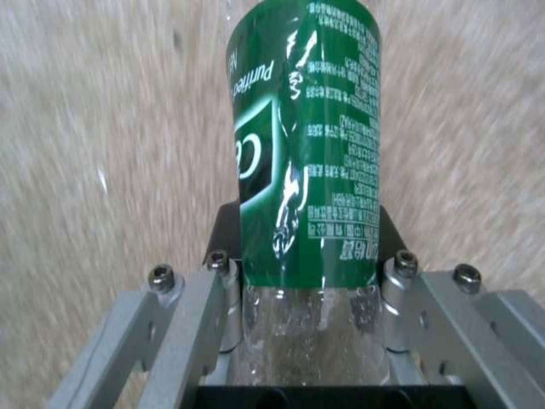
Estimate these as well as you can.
- How far away does the spot at (119, 53) sit from the point where this was shot?
- 153 mm.
- How far away does the spot at (191, 175) sit from the point where this was shot?
- 143 mm.
- How far away does the spot at (170, 205) sit from the point where this was shot?
- 140 mm.
- How far away does the spot at (479, 134) sit from the point where this was shot?
- 167 mm.
